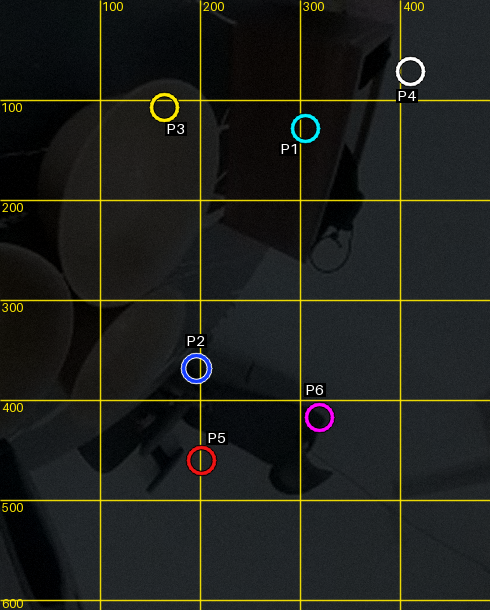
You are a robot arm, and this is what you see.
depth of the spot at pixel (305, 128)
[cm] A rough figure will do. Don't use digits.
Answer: twenty-six centimetres
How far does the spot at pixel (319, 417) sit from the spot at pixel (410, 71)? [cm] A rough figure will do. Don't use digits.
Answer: one hundred one centimetres
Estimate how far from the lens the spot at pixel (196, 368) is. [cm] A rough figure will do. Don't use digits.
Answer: one hundred twenty-five centimetres
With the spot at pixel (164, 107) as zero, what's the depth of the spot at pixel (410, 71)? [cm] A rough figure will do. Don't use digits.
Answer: thirty-four centimetres
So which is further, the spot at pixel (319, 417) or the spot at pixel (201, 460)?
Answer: the spot at pixel (201, 460)
